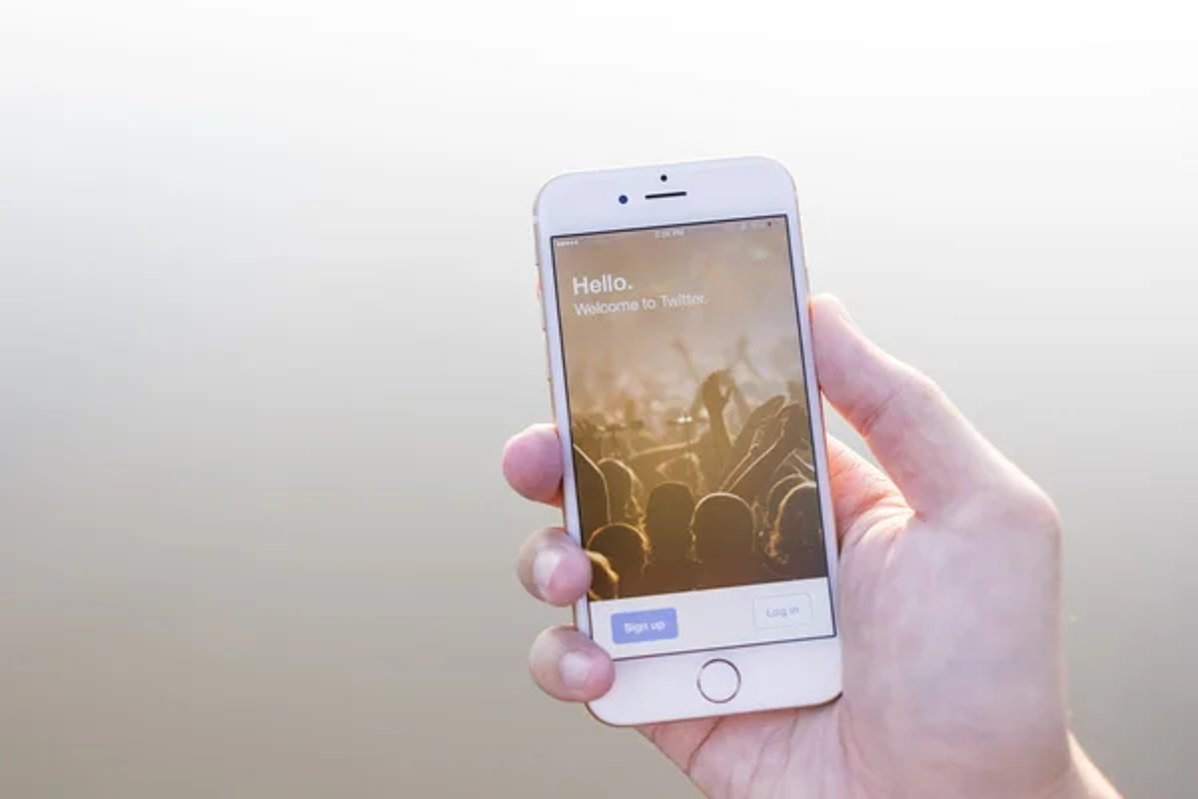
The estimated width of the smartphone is 2.5 inches.
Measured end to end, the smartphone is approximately 5.4 inches.
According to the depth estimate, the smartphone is 15.5 inches from the camera.
